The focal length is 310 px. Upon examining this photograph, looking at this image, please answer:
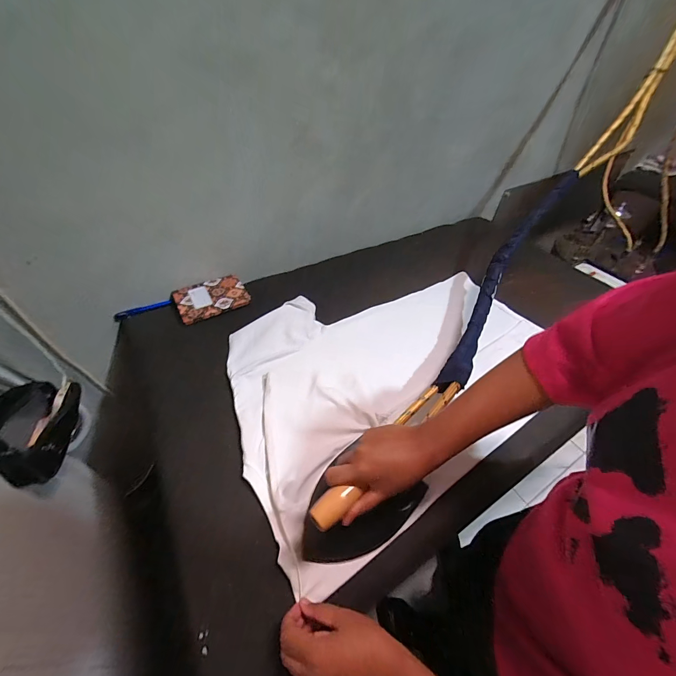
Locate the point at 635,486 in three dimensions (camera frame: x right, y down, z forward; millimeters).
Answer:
(223, 111, 234)

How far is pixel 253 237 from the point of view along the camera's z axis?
892 millimetres

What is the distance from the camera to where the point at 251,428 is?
0.524m

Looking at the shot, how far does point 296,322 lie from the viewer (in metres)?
0.685

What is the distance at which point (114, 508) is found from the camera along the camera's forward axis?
79.1 centimetres

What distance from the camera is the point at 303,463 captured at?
491 mm

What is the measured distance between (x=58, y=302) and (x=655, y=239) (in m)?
1.912

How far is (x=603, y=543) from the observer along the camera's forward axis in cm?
22.6

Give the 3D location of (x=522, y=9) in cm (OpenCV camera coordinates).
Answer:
(39.0, -69.1, 65.9)

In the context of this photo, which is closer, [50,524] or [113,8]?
[113,8]

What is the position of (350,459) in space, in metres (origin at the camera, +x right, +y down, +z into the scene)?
(0.016, 0.149, 0.384)

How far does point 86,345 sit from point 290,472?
572mm

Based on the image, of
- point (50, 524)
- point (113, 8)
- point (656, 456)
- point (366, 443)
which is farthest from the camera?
point (50, 524)

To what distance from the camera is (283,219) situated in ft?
2.884

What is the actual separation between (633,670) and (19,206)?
939mm

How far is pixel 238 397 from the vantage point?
561 mm

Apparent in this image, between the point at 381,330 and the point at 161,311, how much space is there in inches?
20.66

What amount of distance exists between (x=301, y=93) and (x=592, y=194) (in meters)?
1.345

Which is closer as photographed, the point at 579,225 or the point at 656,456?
the point at 656,456

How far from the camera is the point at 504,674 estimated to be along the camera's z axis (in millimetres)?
406

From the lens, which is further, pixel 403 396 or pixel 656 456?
pixel 403 396

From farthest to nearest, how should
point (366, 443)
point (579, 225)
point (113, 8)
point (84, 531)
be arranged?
point (579, 225)
point (84, 531)
point (113, 8)
point (366, 443)

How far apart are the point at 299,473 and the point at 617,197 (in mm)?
2076
